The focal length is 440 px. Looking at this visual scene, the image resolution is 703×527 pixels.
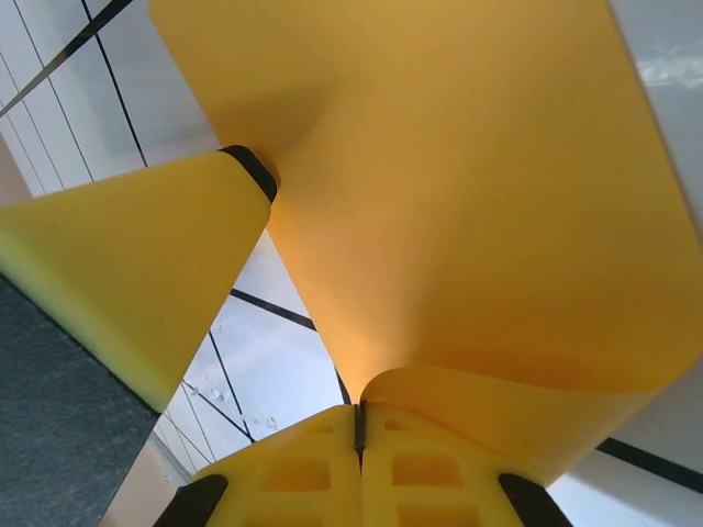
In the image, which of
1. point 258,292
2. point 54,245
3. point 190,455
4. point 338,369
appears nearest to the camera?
point 54,245

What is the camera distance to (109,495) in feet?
0.214

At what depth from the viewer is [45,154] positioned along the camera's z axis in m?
0.324

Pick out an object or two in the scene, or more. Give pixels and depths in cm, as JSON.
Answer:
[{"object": "sheet", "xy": [461, 198], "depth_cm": 7.3}]

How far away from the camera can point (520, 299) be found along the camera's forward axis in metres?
0.073

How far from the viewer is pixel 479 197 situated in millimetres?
70

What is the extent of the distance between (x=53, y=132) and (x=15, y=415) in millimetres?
281

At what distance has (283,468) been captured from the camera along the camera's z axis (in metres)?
0.071

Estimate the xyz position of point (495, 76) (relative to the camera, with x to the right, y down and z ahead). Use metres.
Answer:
(0.020, -0.027, 0.060)

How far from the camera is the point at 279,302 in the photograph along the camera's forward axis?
14.0 cm

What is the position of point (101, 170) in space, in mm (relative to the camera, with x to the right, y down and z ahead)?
(-133, -52, 229)

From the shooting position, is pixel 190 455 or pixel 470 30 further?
pixel 190 455

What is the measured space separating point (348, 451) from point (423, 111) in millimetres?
57

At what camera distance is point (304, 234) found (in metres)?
0.112

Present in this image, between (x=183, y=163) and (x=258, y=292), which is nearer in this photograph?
(x=183, y=163)

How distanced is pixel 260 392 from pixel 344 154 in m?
0.134

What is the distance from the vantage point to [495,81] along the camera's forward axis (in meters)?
0.061

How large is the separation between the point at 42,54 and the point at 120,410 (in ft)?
0.778
